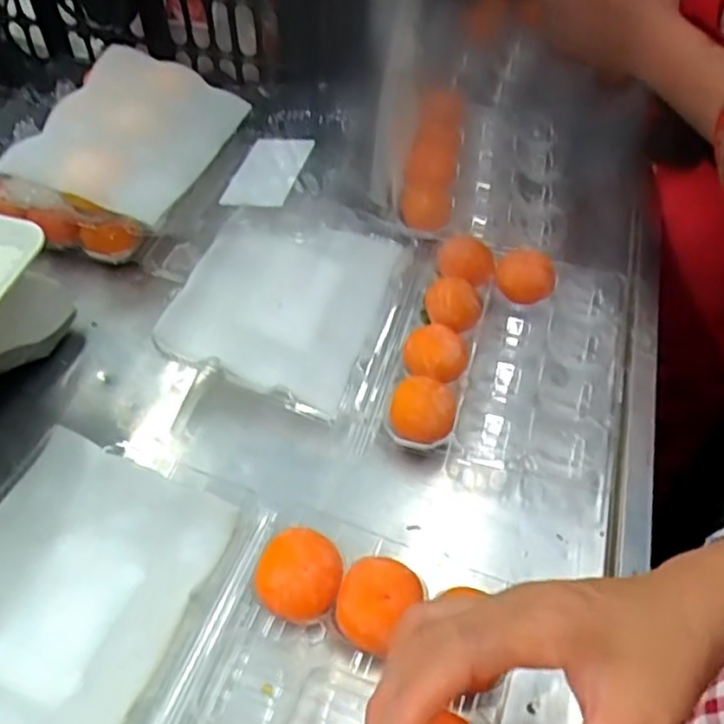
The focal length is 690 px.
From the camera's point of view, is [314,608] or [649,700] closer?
[649,700]

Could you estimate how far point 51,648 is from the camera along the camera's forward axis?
1.354 ft

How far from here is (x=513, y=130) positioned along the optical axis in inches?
28.79

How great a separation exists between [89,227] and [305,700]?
1.380 feet

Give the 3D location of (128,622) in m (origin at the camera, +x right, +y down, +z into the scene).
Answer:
(-0.146, 0.163, 0.428)

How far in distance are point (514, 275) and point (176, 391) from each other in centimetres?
29.0

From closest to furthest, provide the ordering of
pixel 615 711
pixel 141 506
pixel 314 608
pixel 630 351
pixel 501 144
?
1. pixel 615 711
2. pixel 314 608
3. pixel 141 506
4. pixel 630 351
5. pixel 501 144

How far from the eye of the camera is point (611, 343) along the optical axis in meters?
0.557

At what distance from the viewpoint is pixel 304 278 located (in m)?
0.565

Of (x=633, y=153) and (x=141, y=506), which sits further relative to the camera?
(x=633, y=153)

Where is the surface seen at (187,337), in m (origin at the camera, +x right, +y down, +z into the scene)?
(-0.129, -0.018, 0.507)

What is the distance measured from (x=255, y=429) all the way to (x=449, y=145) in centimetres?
33.9

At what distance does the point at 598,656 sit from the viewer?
0.804 ft

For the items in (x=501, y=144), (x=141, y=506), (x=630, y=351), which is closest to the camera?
(x=141, y=506)

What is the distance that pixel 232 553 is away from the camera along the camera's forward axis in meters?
0.452

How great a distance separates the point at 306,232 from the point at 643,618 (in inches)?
16.98

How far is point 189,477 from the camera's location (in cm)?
47.3

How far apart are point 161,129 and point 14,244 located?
0.199 m

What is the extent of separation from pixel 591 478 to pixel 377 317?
213 millimetres

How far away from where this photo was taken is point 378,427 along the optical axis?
1.641 feet

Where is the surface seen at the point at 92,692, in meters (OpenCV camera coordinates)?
(-0.159, 0.195, 0.403)

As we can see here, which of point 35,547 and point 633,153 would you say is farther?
point 633,153

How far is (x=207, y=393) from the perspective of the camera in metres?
0.554
